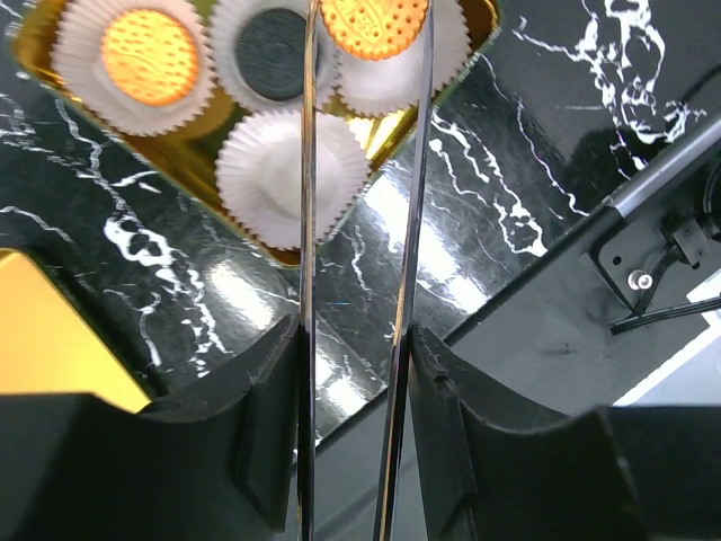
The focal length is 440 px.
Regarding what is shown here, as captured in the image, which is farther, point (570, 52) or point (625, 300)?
point (625, 300)

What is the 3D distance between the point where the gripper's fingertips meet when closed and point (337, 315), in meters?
0.145

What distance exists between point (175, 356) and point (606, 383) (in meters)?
0.304

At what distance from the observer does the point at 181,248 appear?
275 mm

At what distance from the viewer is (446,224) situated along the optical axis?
28.4 cm

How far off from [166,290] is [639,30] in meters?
0.335

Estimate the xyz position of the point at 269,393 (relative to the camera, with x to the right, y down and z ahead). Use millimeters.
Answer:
(-20, 26, 94)

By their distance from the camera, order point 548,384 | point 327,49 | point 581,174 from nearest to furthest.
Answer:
point 327,49 < point 581,174 < point 548,384

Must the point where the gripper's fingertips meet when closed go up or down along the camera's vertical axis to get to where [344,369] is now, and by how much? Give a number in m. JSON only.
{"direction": "down", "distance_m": 0.046}

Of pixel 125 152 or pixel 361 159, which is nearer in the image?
pixel 361 159

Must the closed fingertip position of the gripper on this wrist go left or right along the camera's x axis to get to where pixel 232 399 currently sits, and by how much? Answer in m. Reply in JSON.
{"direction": "left", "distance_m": 0.021}

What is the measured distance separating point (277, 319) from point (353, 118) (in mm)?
135

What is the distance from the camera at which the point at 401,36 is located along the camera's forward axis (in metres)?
0.190

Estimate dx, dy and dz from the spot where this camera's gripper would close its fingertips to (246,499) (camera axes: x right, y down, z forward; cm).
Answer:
(-1.9, 2.1, -7.2)

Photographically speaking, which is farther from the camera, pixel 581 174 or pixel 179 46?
pixel 581 174

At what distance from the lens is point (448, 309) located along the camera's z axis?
298mm

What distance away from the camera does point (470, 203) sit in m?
0.282

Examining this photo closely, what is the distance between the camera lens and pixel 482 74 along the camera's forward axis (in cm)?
26.5

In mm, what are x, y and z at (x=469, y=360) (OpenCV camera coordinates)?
(74, 59, 305)

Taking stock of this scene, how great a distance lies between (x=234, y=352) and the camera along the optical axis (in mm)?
293

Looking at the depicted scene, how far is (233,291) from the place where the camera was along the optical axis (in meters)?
0.284

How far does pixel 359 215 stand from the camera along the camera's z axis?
0.279 metres

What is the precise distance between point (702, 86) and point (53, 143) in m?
0.401

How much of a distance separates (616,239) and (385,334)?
0.164 m

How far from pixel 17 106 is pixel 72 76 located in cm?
5.6

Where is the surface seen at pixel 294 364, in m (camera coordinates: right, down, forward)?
(-0.019, 0.026, 0.127)

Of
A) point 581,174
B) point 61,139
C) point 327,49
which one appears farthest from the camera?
point 581,174
